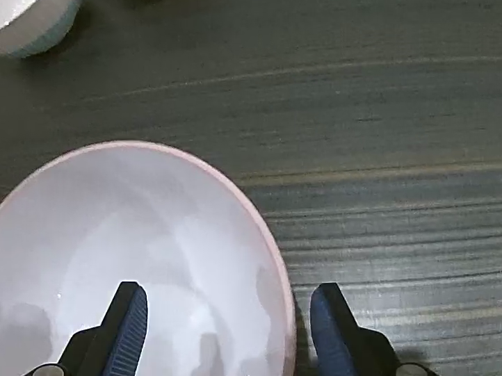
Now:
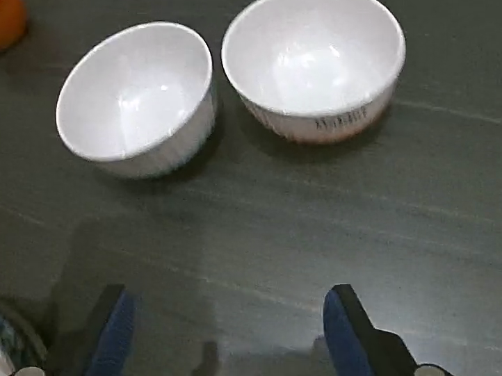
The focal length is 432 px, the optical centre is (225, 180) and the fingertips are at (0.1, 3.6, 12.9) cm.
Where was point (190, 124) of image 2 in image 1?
out of view
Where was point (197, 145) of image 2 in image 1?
[69, 15]
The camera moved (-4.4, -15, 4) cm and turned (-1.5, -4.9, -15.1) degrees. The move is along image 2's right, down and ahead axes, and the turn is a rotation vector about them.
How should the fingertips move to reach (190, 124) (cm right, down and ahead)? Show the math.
Match in image 1: out of view, so can't triangulate
Depth by eye ≈ 25.9 cm
Right of the camera = (x - centre x) * depth / focal length = (190 - 225) * 25.9 / 432 = -2.1 cm
Down from the camera = (y - centre y) * depth / focal length = (124 - 180) * 25.9 / 432 = -3.4 cm
From the fingertips = (right, down, depth) - fingertips = (-2.1, -3.4, 25.9) - (0.1, 3.6, 12.9) = (-2.2, -7.0, 13.0) cm
Would the fingertips close on that exact spot? no
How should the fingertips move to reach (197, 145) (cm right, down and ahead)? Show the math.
Match in image 1: (69, 15)
Lens distortion: too large to triangulate
Depth by eye ≈ 28.3 cm
Right of the camera = (x - centre x) * depth / focal length = (197 - 225) * 28.3 / 432 = -1.8 cm
Down from the camera = (y - centre y) * depth / focal length = (145 - 180) * 28.3 / 432 = -2.3 cm
From the fingertips = (right, down, depth) - fingertips = (-1.8, -2.3, 28.3) - (0.1, 3.6, 12.9) = (-1.9, -5.9, 15.4) cm
Would the fingertips close on that exact spot? no
